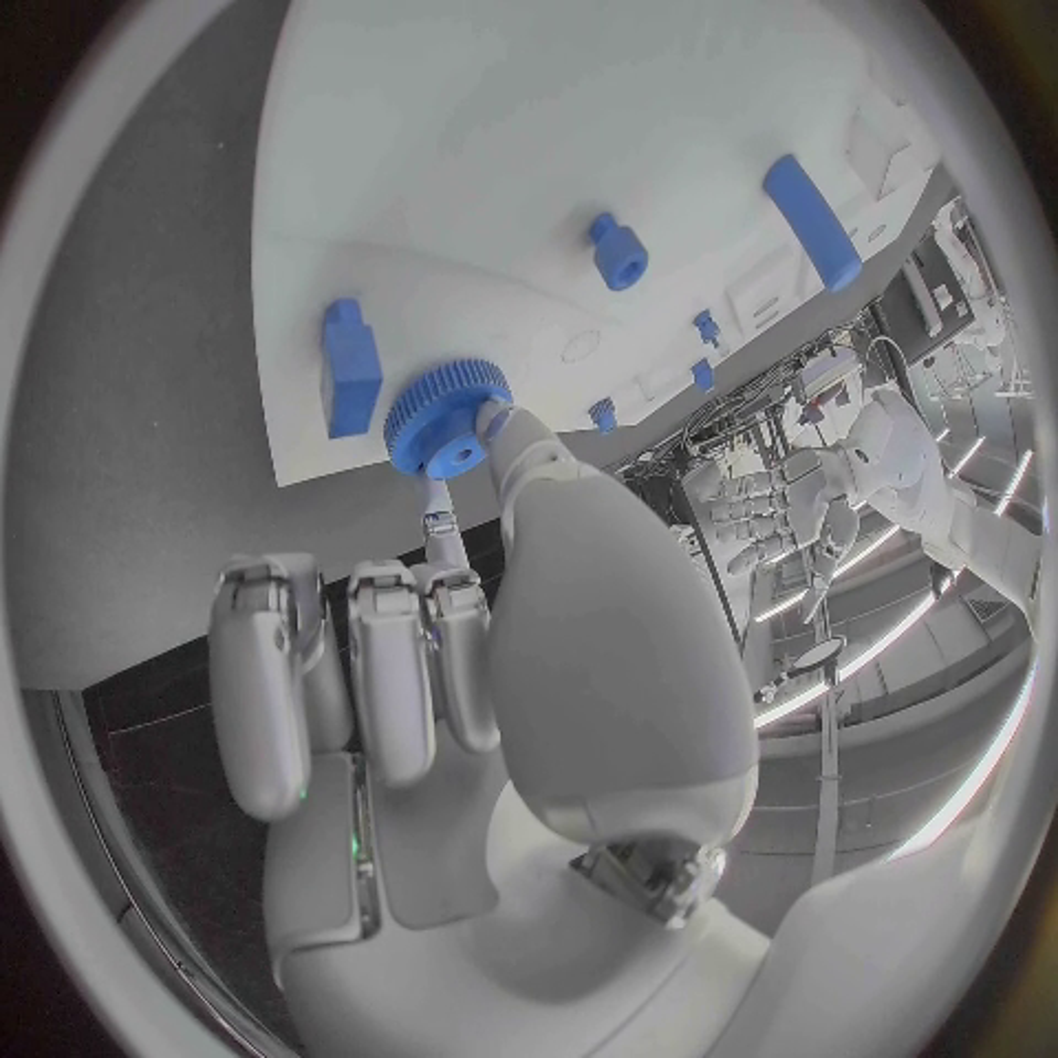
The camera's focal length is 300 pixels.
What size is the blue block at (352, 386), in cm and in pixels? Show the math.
Physical span ≈ 3.2 cm
Opposite edges: (348, 298), (355, 434)
Span in the image = √((355 − 348)² + (434 − 298)²) = 136 px
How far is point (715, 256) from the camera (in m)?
0.11
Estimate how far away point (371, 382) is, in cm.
6.6
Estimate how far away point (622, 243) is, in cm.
6.0
